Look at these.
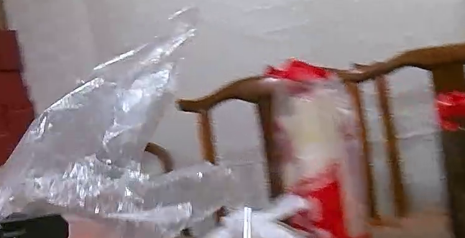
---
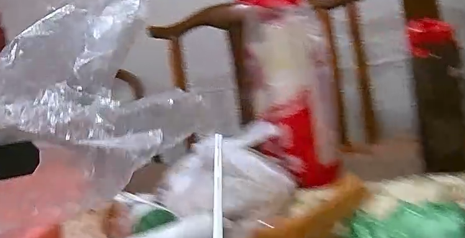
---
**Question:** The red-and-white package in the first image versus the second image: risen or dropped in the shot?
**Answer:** dropped

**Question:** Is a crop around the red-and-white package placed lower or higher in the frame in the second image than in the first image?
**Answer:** higher

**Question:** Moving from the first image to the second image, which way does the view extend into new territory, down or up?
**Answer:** down

